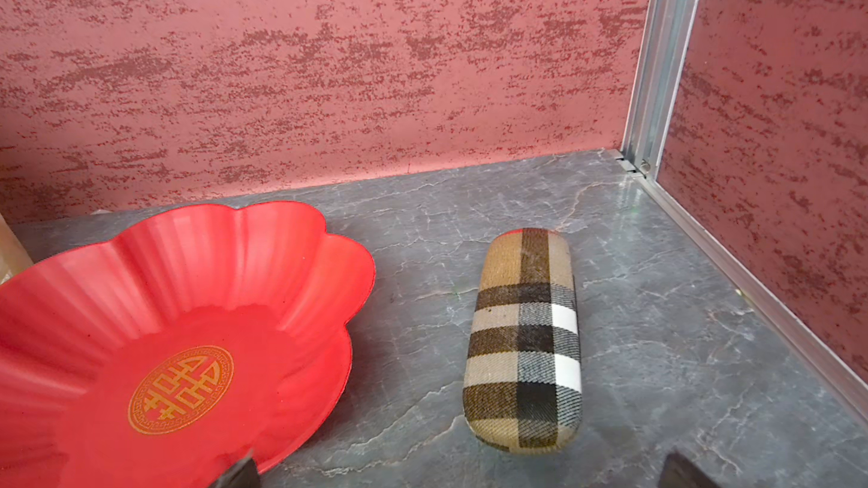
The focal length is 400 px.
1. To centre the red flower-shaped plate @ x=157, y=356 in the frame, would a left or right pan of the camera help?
Left
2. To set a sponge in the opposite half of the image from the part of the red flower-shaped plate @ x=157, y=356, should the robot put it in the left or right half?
Right
